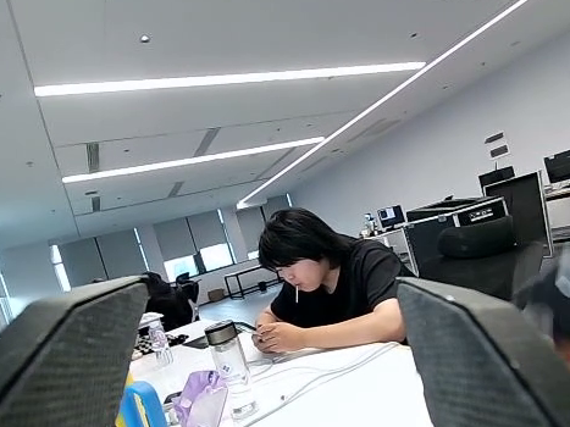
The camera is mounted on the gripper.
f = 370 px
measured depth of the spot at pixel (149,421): 0.444 meters
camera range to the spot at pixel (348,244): 1.157 meters
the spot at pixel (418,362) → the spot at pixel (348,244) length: 1.089 meters
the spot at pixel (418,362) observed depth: 0.083 meters
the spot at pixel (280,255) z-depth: 1.114 meters
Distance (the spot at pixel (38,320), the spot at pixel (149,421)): 0.477 meters
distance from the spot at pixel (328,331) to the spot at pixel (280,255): 0.277 meters
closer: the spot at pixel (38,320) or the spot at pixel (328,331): the spot at pixel (38,320)
